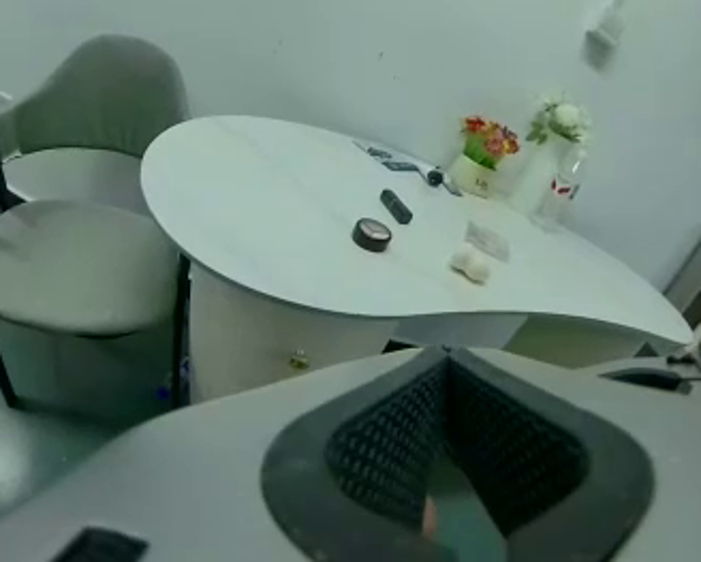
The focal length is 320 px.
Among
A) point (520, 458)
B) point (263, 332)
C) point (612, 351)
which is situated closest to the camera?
point (520, 458)

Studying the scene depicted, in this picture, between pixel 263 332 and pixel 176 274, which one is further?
pixel 176 274

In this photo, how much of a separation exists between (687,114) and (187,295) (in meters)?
1.586

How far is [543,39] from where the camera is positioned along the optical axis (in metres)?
0.573

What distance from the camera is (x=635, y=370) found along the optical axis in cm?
14.6

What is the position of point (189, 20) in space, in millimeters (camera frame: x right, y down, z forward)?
(-457, -609, 643)

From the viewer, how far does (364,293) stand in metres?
0.342

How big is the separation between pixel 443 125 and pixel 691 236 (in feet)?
4.054

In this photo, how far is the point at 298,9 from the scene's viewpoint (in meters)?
0.614

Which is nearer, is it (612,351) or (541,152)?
(612,351)

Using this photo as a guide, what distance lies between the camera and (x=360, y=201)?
499 mm

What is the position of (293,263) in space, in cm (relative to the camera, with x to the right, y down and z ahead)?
(-5.8, -1.6, 34.1)

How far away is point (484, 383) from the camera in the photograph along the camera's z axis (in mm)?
90

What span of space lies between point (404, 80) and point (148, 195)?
645 mm

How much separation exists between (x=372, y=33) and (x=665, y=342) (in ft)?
3.236

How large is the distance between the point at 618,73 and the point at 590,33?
16.9 cm

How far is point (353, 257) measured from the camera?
384 millimetres

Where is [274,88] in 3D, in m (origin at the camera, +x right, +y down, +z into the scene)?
(-0.215, -0.466, 0.734)

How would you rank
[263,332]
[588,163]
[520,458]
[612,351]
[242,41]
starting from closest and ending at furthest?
[520,458] < [263,332] < [612,351] < [242,41] < [588,163]

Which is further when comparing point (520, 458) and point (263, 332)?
point (263, 332)

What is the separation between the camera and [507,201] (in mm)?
811

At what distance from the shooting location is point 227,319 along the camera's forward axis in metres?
0.474

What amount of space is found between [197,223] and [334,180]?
257 mm
